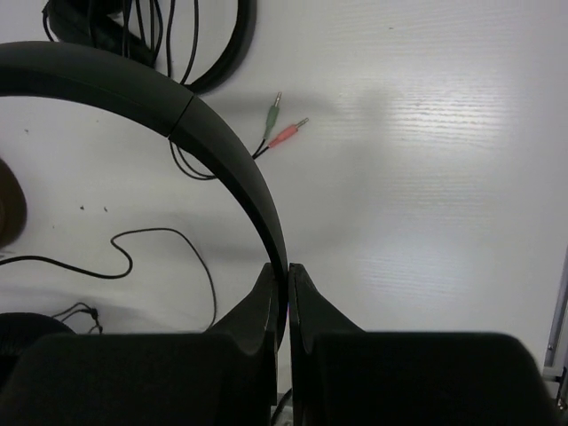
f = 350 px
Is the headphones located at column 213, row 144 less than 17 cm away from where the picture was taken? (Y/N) Y
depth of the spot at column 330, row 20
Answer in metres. Somewhere near 0.315 m.
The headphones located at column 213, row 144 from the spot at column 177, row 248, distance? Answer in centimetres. 34.5 cm or so.
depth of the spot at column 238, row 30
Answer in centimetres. 30.5 cm from the camera.
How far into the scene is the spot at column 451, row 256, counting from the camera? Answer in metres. About 0.349 m.
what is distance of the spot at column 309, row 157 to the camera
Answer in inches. Estimated at 13.9 in.
